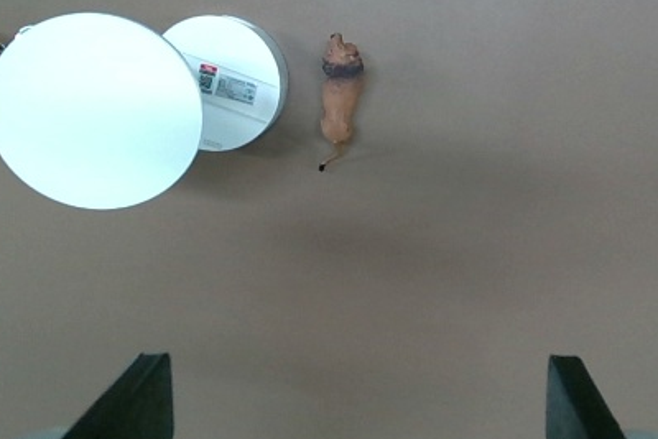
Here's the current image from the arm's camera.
end effector approach offset of the tiny brown-orange lion statue at (342, 64) (cm) ... 34.8
the tiny brown-orange lion statue at (342, 64) left/right from fingers (cm) ... 3.7 left
